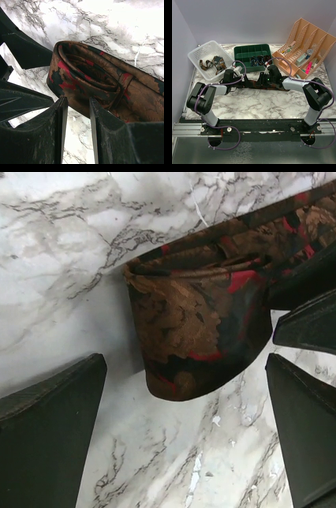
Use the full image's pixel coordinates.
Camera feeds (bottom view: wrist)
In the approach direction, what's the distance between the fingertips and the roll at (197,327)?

Approx. 0.8 cm.

